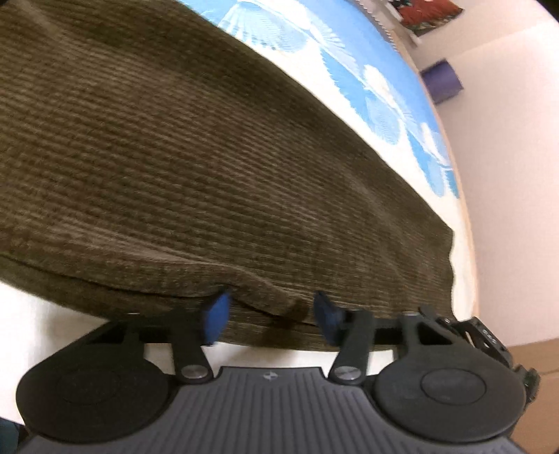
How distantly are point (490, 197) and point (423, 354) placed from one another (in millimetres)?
1287

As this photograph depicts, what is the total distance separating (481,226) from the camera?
90.7cm

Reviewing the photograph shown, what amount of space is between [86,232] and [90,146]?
5.6 cm

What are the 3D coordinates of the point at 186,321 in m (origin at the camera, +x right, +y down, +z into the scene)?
(-0.032, 0.033, 0.089)

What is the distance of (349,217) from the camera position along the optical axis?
27.7cm

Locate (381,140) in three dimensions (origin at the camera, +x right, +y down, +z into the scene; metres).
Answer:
(0.200, -0.171, 0.427)

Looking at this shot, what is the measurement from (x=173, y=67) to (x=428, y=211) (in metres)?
0.454

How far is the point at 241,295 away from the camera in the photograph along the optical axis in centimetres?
17.6

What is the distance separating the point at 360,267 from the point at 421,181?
0.389 metres

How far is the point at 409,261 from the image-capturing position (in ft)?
1.158

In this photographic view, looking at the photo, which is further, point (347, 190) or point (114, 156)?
point (347, 190)

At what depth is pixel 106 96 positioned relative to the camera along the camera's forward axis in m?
0.135

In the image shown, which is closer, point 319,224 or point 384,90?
point 319,224

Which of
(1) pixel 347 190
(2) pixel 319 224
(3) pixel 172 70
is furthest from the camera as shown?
(1) pixel 347 190

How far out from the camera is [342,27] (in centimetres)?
52.8

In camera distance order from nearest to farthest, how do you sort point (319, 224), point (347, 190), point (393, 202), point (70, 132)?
point (70, 132) < point (319, 224) < point (347, 190) < point (393, 202)

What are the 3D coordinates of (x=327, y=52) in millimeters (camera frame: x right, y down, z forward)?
(105, -343, 398)

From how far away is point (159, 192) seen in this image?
0.158 metres

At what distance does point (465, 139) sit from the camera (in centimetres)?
102.0

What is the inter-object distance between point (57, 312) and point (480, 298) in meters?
1.284

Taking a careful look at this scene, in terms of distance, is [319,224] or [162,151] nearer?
[162,151]

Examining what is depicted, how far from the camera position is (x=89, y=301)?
119 mm

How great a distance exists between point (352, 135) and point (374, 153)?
0.159 ft
